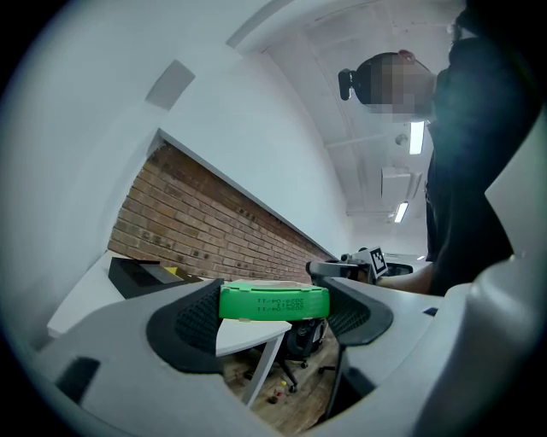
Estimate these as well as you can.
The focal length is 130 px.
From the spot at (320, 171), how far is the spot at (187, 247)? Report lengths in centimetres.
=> 203.3 cm
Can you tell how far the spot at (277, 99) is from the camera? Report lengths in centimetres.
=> 112.4 cm
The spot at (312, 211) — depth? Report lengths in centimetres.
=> 169.1 cm
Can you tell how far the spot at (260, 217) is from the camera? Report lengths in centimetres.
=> 118.2 cm
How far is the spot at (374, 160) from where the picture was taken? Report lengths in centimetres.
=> 209.4 cm
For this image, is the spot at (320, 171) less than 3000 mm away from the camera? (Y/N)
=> Y
